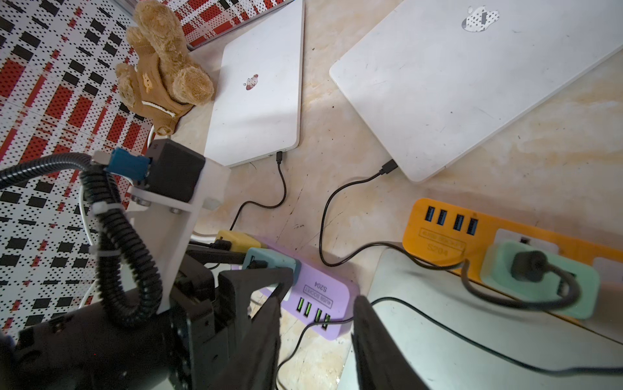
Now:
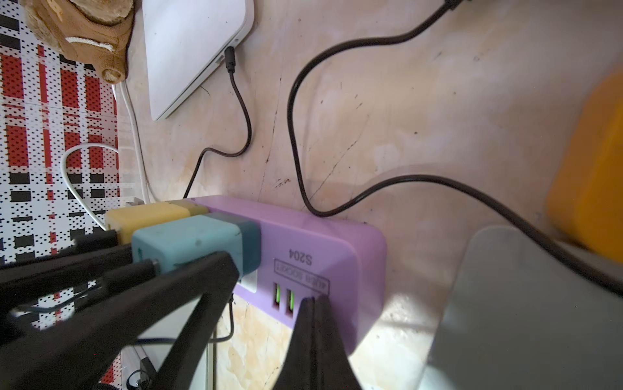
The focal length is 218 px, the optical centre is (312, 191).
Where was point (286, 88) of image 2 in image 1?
[310, 181]
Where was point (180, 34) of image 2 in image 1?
[246, 133]
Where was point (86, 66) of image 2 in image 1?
[135, 116]
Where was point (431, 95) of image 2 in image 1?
[372, 200]
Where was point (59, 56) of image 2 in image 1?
[120, 105]
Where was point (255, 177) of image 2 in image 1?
[281, 221]
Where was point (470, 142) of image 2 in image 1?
[384, 220]
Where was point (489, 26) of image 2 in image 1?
[391, 182]
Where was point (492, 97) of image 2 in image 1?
[391, 205]
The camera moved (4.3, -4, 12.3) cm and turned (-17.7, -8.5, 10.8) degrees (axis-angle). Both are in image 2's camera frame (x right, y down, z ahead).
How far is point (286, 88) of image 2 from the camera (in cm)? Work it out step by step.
Same point in image 1: (310, 181)
Lens distortion: small, but non-square pixels can throw off triangulation
Depth ≈ 13.9 cm
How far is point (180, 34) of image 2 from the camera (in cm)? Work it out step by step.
Same point in image 1: (246, 133)
Lens distortion: small, but non-square pixels can throw off triangulation
Depth ≈ 20.6 cm
